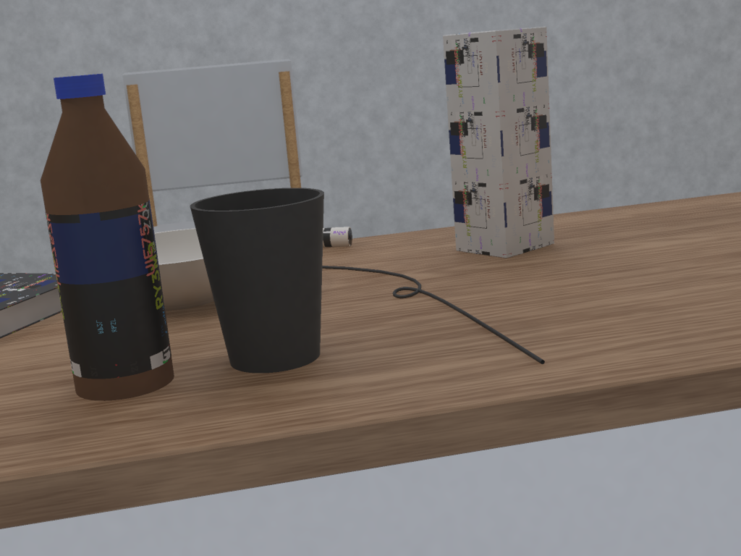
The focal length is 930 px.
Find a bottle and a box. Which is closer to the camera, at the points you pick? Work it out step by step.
Bottle: at (104, 250), depth ~ 58.0 cm
Box: at (500, 140), depth ~ 86.9 cm
Compare the depths: 58.0 < 86.9
Closer to the camera: bottle
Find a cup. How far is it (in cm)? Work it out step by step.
Pixel: (265, 274)
Edge pixels: (211, 286), (321, 276)
Size in pixels = sqrt((321 - 211)**2 + (286 - 276)**2) = 110 px
Actual size ~ 7.4 cm
Distance from the camera = focal length * actual size / size in pixels = 930 * 7.4 / 110 = 62.6 cm
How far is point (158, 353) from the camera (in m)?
0.613
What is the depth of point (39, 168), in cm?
376.3
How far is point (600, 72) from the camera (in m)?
3.928
